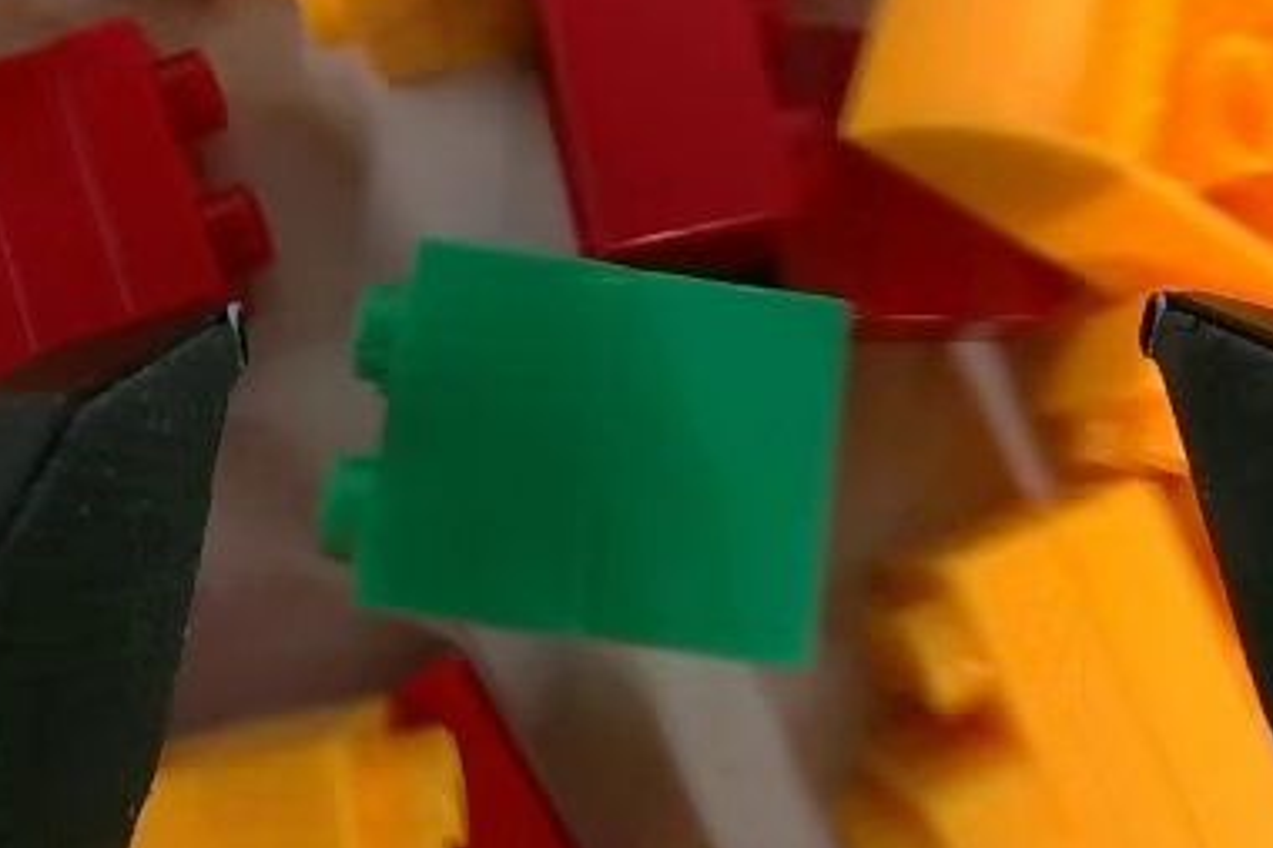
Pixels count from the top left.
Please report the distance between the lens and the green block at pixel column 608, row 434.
about 0.103m
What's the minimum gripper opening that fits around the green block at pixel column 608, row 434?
about 0.035m
